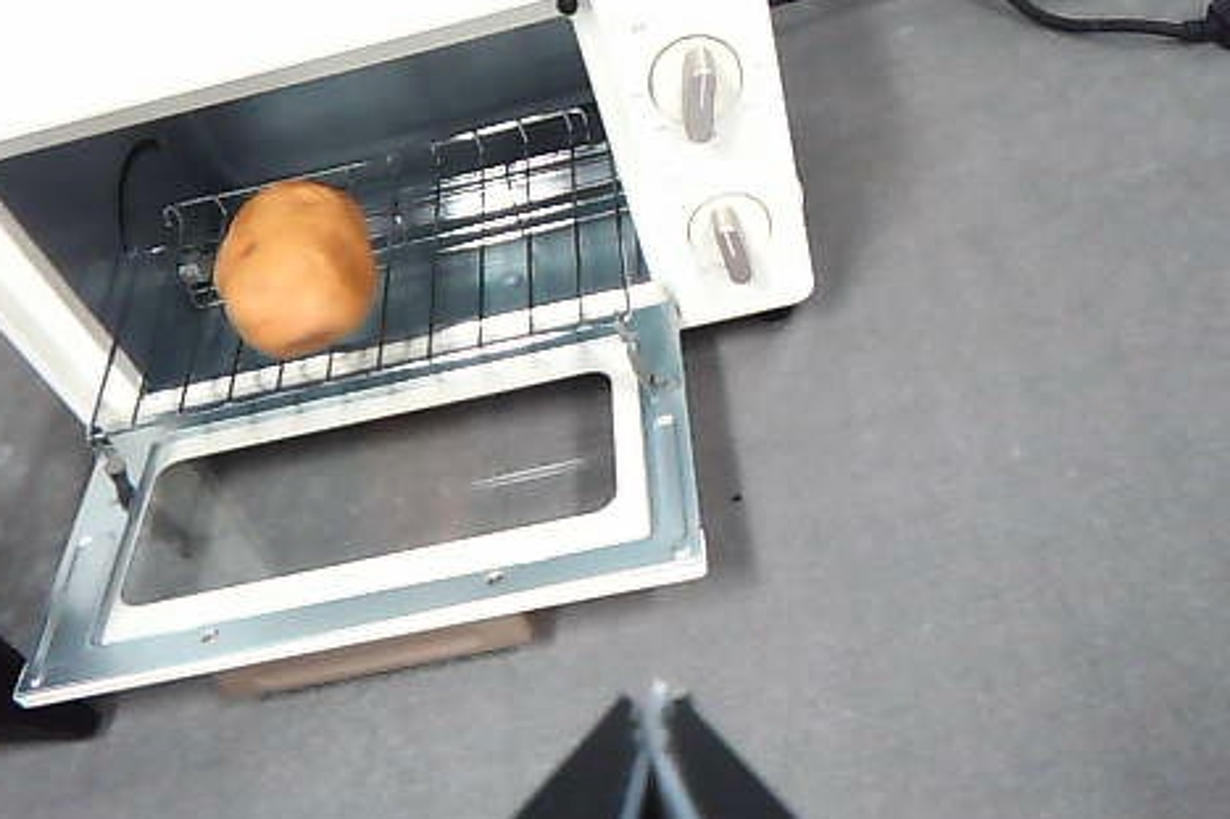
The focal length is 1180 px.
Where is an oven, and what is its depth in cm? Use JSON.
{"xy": [567, 154], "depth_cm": 64.2}
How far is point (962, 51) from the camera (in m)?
0.700
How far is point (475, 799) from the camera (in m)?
0.463
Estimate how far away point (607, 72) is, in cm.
46.1
